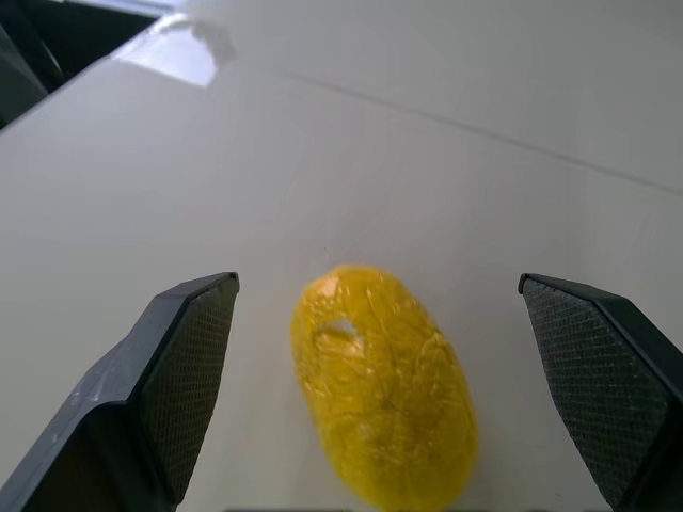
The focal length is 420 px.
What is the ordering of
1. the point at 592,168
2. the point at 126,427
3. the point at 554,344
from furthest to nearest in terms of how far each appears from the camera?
the point at 592,168 > the point at 554,344 > the point at 126,427

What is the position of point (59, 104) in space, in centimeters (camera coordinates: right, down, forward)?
(-15.7, -8.6, 23.0)

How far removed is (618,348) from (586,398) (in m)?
0.01

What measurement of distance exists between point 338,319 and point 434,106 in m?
0.16

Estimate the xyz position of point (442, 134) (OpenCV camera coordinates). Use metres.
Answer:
(0.053, -0.065, 0.222)

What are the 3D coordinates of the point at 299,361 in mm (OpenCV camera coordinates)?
(-12, 30, 122)

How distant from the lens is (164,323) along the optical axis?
69 millimetres

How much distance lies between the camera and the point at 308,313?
124mm

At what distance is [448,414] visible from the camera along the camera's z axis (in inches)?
4.19

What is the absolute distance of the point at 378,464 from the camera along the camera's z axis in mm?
103

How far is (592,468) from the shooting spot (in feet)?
0.24

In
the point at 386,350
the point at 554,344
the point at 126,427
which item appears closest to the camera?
the point at 126,427

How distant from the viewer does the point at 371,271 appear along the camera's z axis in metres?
0.13

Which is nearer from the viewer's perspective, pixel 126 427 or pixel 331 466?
pixel 126 427

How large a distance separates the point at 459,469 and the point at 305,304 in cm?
6.0

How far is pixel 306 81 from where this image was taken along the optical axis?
0.808ft

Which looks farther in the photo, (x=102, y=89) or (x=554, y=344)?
(x=102, y=89)

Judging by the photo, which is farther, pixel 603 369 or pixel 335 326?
pixel 335 326

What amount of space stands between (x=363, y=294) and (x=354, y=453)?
0.04 meters

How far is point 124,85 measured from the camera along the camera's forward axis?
0.794ft

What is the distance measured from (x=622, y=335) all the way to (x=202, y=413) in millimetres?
73

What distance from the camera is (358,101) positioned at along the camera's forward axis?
0.24 meters

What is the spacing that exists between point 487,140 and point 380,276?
13.0 cm
